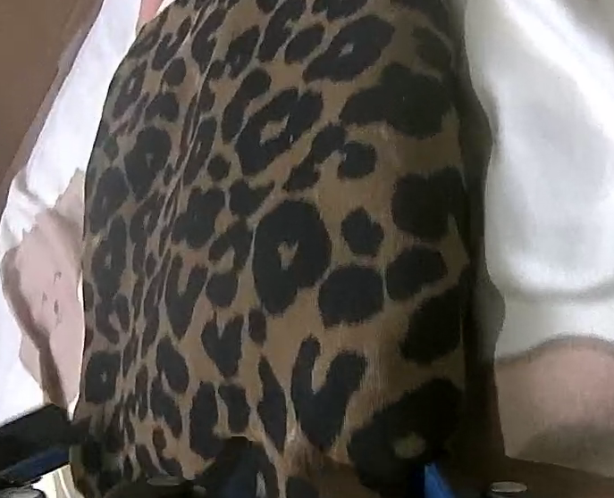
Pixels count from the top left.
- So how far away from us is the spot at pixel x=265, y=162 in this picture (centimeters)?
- 18.8 cm.
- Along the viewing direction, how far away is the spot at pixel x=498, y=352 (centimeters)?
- 16.0 cm.
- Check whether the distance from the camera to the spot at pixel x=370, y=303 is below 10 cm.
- No.
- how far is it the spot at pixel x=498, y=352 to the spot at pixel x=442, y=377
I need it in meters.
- 0.025 m.
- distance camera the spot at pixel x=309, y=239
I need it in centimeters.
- 16.5 cm.
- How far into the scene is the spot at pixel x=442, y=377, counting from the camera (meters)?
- 0.143 m.
